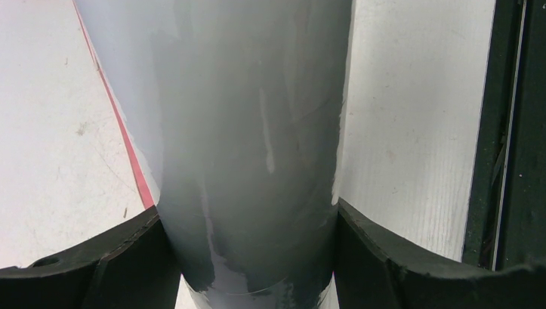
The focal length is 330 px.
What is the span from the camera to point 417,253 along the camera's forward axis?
81 millimetres

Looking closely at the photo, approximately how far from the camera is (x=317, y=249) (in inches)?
4.26

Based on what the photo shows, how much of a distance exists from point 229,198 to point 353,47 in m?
0.281

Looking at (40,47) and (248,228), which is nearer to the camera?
(248,228)

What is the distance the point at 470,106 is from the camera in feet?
0.932

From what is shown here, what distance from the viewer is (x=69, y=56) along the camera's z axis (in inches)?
17.36

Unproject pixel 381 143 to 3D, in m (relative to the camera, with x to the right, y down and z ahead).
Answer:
(0.100, -0.010, 0.303)

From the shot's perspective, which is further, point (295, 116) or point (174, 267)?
point (174, 267)

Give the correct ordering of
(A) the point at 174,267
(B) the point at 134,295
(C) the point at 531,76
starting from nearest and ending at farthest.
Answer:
1. (B) the point at 134,295
2. (A) the point at 174,267
3. (C) the point at 531,76

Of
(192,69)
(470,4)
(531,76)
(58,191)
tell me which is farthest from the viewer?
(58,191)

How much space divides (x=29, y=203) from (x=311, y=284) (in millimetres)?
462

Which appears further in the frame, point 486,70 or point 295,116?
point 486,70

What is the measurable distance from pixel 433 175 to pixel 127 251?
0.887 ft

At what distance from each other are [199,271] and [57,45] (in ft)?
1.585

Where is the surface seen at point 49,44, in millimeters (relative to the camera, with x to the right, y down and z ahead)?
(-316, -156, 456)

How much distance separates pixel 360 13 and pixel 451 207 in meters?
0.200

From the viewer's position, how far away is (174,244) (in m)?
0.108

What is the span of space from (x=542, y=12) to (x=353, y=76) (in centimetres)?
15.9

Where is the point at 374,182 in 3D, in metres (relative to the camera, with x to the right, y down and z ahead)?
(0.093, 0.026, 0.301)

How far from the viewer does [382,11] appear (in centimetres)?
31.8

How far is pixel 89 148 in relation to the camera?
409mm

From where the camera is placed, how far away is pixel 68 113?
42.8cm

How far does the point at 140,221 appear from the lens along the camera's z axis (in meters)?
0.105
